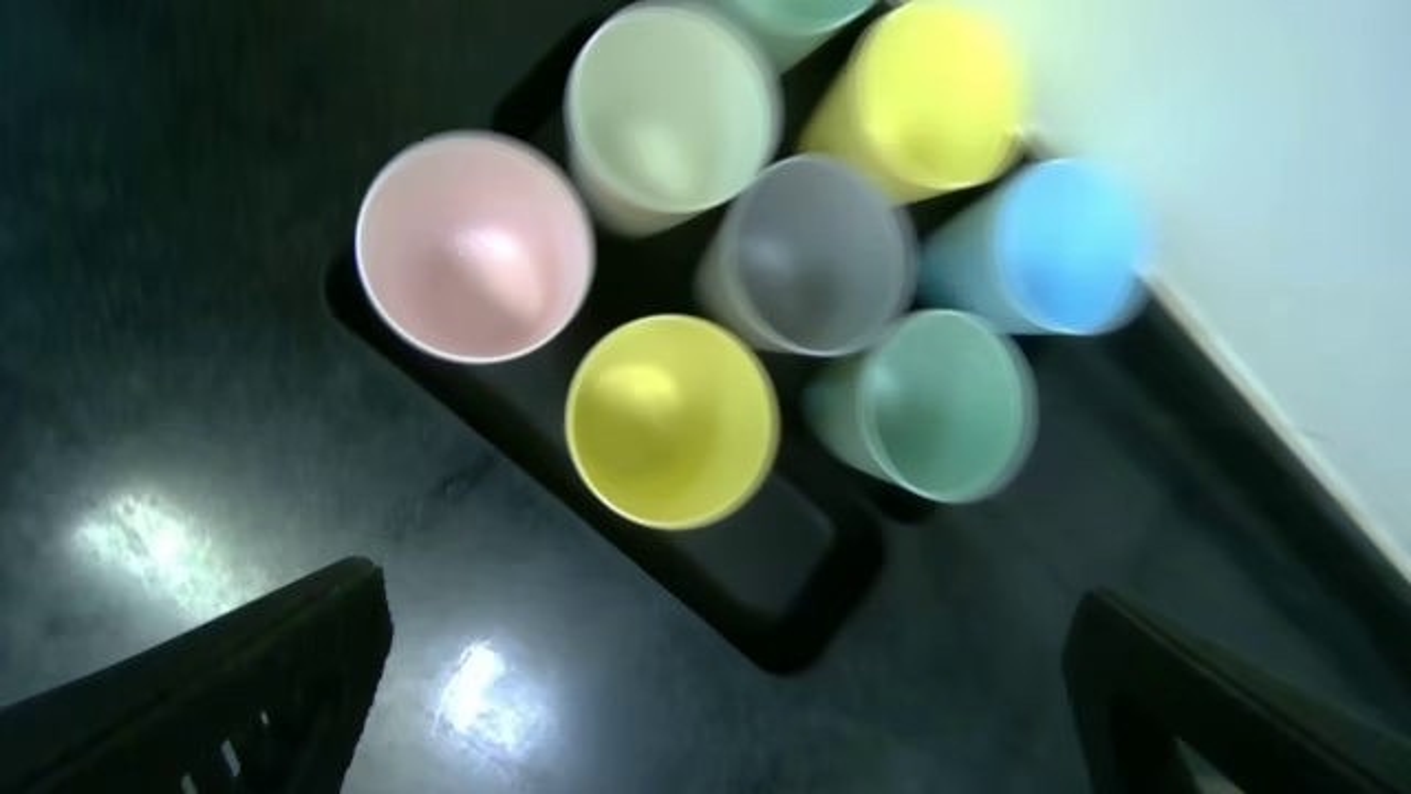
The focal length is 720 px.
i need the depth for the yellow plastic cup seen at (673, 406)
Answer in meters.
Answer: 0.300 m or so.
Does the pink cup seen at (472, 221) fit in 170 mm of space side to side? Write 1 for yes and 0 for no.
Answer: 1
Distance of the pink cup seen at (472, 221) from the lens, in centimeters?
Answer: The depth is 27.2 cm.
